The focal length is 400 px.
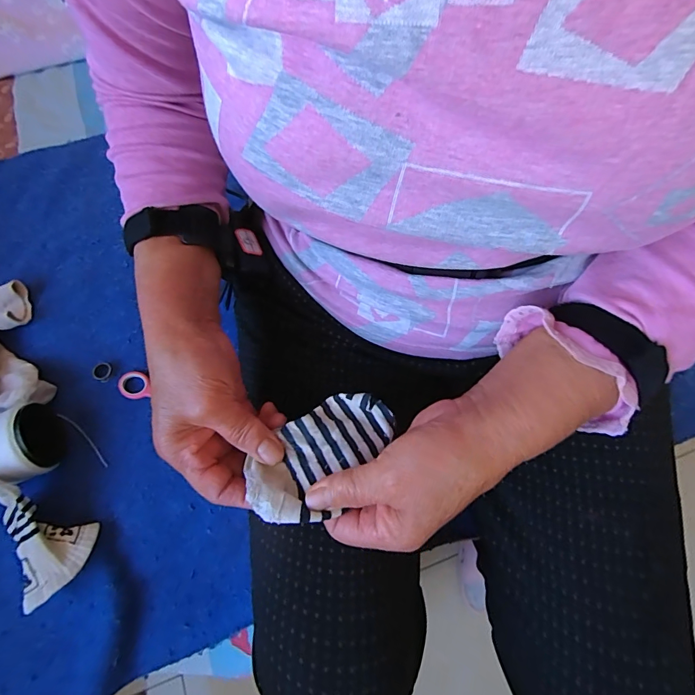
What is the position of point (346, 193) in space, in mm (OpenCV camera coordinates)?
(-1, -81, 204)

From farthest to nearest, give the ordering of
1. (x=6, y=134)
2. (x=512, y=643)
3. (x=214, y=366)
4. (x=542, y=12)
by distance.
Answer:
(x=6, y=134) > (x=512, y=643) > (x=214, y=366) > (x=542, y=12)

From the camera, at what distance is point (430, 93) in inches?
6.18

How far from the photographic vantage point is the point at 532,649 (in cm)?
32.3

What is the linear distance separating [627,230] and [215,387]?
0.237m

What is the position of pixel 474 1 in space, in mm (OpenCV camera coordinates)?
(43, -120, 135)

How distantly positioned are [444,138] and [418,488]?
17.5cm

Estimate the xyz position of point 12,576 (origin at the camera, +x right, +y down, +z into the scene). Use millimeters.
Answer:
(-331, 224, 387)

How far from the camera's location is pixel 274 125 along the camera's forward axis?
187 mm

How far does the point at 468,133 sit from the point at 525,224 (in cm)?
5.8

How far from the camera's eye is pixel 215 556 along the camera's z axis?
0.420 metres

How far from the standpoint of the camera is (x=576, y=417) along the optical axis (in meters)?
0.237

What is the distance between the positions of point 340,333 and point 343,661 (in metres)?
0.222

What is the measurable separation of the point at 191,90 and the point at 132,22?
6.2cm

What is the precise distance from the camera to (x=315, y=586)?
0.920 feet

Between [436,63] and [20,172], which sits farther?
[20,172]

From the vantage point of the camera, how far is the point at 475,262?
0.249m

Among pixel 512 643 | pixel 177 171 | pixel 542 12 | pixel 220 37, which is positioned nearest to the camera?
pixel 542 12

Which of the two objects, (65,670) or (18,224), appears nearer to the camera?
(65,670)

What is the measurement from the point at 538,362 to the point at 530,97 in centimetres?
14.7

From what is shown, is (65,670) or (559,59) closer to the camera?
(559,59)

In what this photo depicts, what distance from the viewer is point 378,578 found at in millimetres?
292

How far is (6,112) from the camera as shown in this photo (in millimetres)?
613
